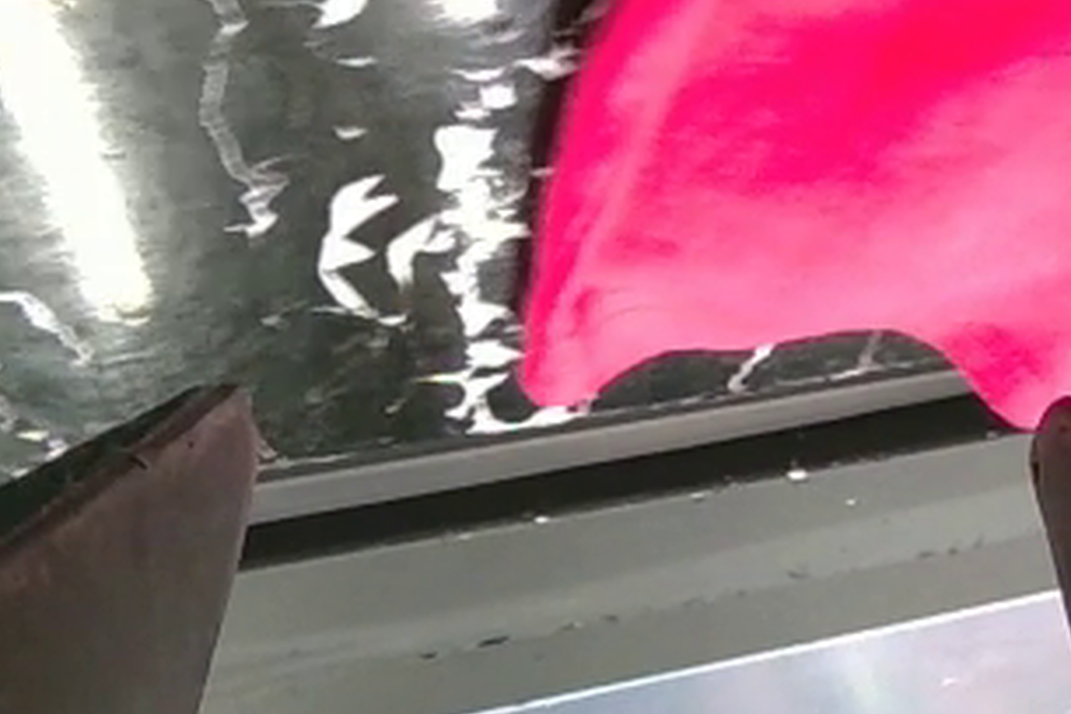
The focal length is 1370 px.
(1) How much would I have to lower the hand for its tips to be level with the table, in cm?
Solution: 6.3 cm
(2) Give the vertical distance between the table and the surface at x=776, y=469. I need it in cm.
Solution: 0.0 cm
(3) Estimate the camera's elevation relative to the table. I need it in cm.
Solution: 13.1 cm
